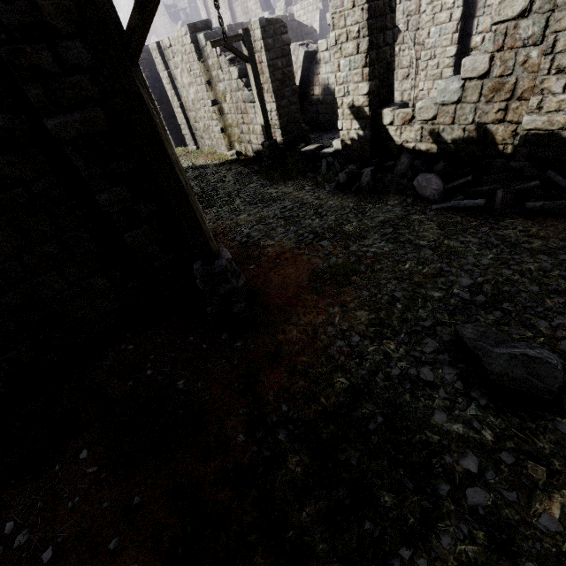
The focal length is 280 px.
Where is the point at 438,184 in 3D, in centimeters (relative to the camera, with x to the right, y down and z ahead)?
(415, -263, 756)

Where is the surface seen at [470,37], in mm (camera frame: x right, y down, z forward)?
(6646, -8719, 10055)

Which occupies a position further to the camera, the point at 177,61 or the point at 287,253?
the point at 177,61

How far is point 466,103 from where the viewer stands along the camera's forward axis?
278 inches

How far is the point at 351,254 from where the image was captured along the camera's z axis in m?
6.34

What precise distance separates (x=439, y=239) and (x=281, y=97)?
938cm

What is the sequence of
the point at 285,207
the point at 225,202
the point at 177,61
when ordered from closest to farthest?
the point at 285,207 < the point at 225,202 < the point at 177,61

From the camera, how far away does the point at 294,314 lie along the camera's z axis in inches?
203

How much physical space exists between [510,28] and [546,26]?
0.60m

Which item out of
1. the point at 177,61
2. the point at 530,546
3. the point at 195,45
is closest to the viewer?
the point at 530,546

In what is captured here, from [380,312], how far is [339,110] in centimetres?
788

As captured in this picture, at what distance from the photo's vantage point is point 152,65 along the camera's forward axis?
774 inches

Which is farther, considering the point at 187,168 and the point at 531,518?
the point at 187,168

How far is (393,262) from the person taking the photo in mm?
5816

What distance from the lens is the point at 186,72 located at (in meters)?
15.9

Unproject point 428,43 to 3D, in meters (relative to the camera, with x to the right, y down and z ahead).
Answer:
(5.53, -9.10, 10.77)

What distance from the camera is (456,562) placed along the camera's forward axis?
240 centimetres

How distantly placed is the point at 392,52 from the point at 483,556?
36.2 ft

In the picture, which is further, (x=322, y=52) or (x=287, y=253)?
(x=322, y=52)

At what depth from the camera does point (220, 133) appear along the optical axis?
16141 mm

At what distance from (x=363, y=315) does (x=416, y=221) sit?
11.4 ft

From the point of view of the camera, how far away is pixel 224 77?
13.7 m

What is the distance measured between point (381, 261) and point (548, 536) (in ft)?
14.4
